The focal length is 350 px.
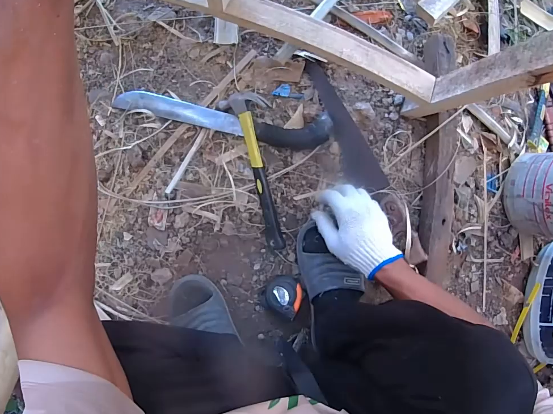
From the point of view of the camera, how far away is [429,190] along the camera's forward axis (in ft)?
1.920

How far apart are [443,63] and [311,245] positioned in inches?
15.89

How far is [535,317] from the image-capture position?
599 millimetres

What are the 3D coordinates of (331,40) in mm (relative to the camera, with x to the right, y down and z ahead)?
(90, -254, 490)

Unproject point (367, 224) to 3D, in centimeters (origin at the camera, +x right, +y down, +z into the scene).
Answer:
(13.3, 2.6, 49.8)

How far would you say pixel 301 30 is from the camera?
1.591 ft

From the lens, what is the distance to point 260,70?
58.3 centimetres

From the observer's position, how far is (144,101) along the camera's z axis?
558mm

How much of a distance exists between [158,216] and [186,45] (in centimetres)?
31.3

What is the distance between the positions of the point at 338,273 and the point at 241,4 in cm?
45.7

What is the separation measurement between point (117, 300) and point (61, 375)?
0.446m

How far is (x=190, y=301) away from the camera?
1.863 feet

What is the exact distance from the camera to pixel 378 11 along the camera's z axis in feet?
1.956

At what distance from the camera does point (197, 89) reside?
58.0 cm

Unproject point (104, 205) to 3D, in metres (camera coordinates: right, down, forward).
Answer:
(-0.303, 0.000, 0.566)

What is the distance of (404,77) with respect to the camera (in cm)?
50.6

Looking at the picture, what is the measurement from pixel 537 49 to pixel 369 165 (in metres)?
0.343

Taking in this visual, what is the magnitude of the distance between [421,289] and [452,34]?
52.7 centimetres
